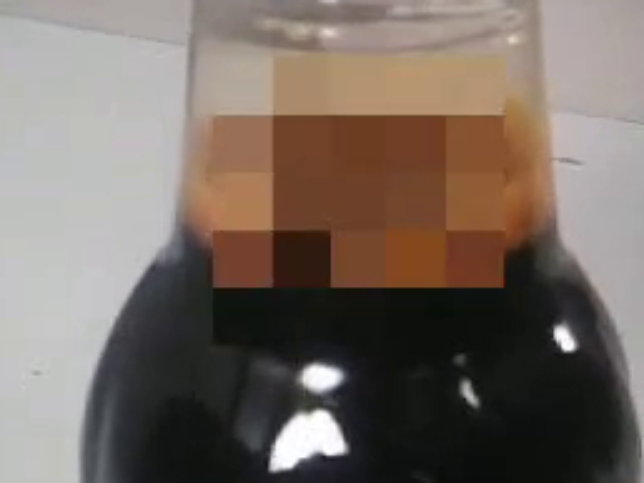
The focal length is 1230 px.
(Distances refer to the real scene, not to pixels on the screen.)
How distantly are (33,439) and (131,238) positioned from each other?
0.373 feet

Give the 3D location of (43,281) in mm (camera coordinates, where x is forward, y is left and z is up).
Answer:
(450, 98, -14)

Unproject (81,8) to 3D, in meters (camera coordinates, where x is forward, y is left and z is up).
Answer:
(0.691, 0.133, 0.130)

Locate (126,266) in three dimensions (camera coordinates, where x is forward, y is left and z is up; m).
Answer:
(0.456, 0.070, -0.009)

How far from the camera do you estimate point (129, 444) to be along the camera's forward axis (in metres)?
0.132

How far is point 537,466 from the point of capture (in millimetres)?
126

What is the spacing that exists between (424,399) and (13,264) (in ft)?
1.179

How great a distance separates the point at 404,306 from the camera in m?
0.121

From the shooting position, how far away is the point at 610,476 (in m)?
0.135

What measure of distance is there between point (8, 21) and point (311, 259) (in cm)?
59.6

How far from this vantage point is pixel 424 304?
122mm

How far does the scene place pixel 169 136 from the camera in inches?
21.61

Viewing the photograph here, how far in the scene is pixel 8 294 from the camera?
0.442 m

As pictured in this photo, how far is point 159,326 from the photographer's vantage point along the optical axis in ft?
0.434

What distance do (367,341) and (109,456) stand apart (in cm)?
3.3

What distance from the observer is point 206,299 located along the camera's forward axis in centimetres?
12.7

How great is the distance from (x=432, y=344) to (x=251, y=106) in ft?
0.098
